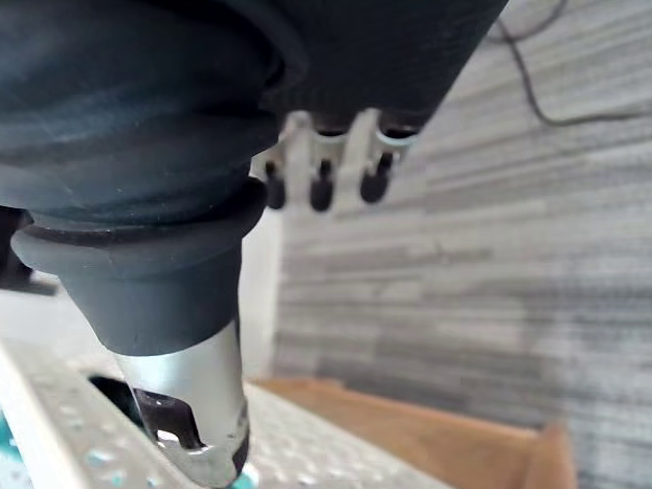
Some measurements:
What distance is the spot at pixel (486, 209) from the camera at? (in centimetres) 58.4
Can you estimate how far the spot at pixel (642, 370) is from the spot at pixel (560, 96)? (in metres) 0.448
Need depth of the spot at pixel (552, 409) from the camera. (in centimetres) 44.2
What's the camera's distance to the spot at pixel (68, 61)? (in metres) 0.033
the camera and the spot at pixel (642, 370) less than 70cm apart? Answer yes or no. yes
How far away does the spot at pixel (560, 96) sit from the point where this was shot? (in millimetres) 566
